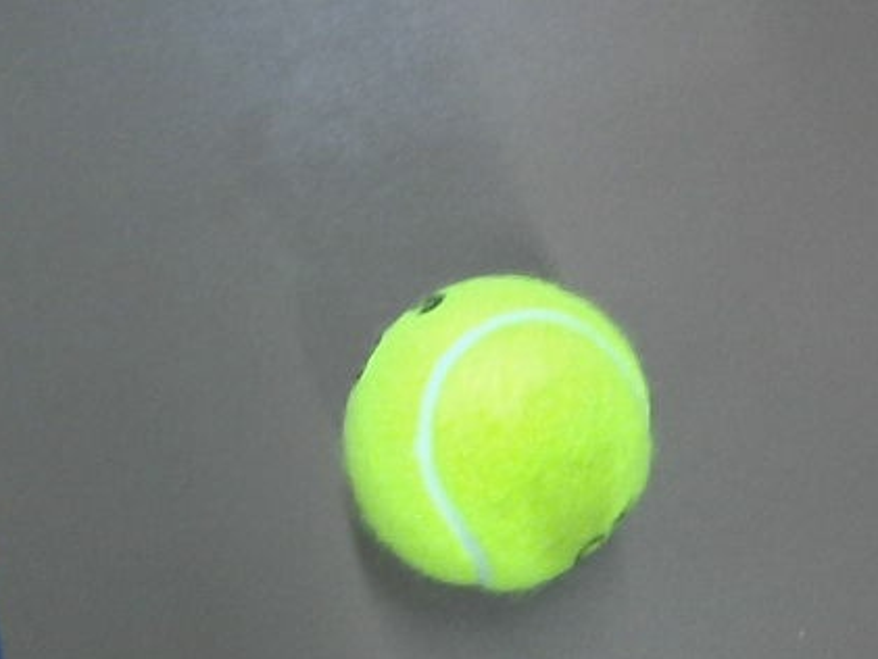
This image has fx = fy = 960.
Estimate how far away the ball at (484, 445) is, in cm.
20.3
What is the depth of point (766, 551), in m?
0.253
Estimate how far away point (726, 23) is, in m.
0.262
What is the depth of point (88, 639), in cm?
24.2
